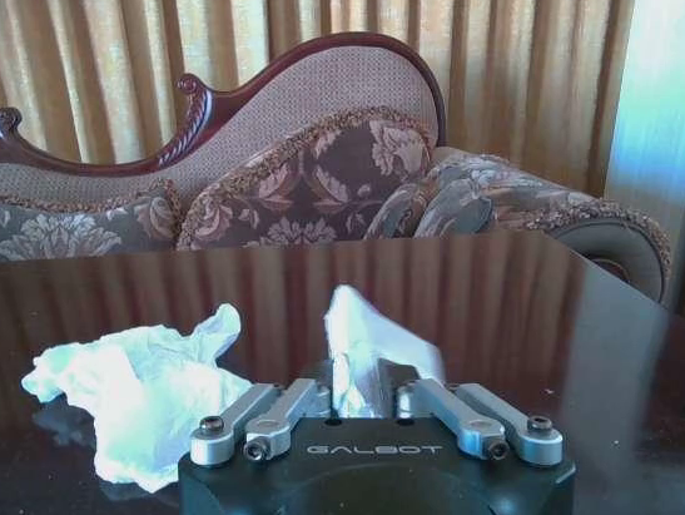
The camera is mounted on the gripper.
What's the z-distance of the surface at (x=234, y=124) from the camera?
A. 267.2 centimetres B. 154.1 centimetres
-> B. 154.1 centimetres
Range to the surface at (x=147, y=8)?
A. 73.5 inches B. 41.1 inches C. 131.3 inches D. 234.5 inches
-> A. 73.5 inches
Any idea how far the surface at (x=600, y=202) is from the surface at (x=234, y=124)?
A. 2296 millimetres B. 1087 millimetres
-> B. 1087 millimetres
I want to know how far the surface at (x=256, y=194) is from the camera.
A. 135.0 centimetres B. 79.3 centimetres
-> A. 135.0 centimetres
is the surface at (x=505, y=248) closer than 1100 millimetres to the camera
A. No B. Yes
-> B. Yes
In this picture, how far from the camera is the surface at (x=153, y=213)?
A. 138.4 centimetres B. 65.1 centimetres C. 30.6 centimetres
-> A. 138.4 centimetres
